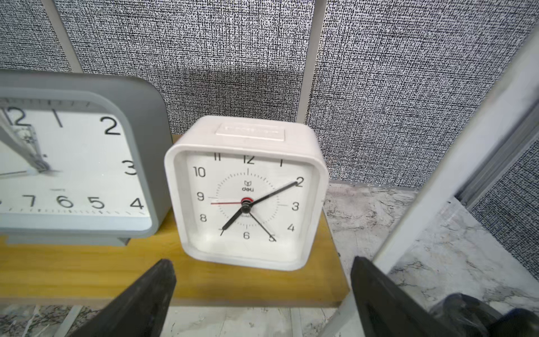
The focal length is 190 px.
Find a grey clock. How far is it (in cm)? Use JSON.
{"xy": [87, 141], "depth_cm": 11.4}
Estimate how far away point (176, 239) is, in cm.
14.7
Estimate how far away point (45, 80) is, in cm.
9.8
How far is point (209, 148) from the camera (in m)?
0.091
